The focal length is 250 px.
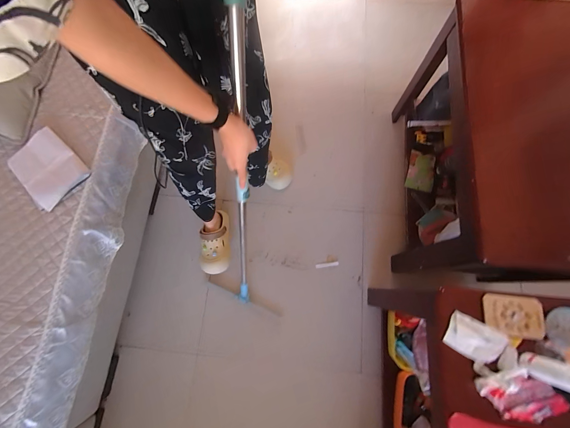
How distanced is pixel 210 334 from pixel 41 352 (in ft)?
1.596

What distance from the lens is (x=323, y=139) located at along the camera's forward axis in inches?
46.30

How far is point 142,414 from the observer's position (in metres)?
0.909

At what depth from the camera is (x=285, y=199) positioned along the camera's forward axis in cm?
106.8

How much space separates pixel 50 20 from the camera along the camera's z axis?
180 mm

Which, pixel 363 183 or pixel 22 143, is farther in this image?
pixel 363 183

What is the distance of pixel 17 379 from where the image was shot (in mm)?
557

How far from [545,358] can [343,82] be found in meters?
1.245

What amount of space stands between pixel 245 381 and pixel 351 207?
2.579 feet

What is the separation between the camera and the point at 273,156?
1.034 m

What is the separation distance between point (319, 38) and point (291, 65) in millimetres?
219

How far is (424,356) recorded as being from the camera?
68.9 centimetres

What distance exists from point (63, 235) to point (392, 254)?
40.16 inches

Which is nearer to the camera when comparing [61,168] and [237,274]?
[61,168]

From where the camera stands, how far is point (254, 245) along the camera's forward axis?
3.285ft

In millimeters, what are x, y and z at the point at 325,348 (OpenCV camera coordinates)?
(147, 487, 908)

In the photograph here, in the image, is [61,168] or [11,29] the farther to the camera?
[61,168]

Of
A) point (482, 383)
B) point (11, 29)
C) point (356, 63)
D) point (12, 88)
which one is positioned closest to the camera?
point (11, 29)

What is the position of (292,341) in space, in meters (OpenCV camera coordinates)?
(0.026, 0.470, 0.923)

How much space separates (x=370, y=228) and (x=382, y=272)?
0.564ft

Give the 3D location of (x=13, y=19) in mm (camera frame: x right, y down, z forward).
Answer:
(-177, -127, 163)

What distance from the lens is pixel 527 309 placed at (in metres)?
0.469

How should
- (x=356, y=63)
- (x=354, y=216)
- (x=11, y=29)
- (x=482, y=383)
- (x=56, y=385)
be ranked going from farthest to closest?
(x=356, y=63) → (x=354, y=216) → (x=56, y=385) → (x=482, y=383) → (x=11, y=29)
